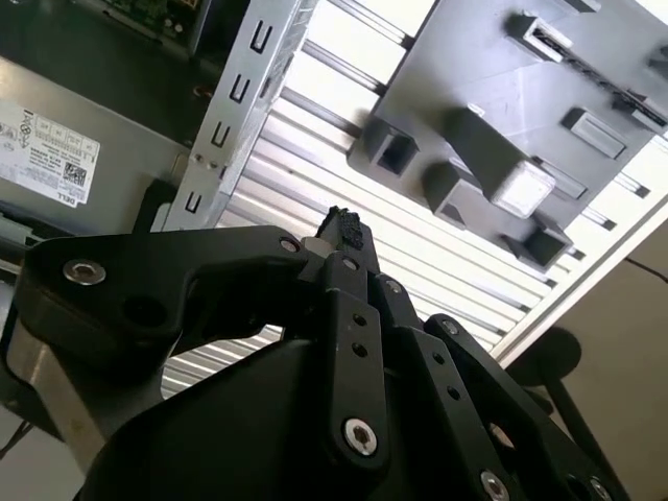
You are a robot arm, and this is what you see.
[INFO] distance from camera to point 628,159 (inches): 13.9
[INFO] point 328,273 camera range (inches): 4.2
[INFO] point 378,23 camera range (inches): 12.1
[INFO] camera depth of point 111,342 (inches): 2.5
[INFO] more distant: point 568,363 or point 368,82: point 568,363
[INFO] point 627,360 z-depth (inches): 64.1
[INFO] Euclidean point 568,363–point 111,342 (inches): 73.5
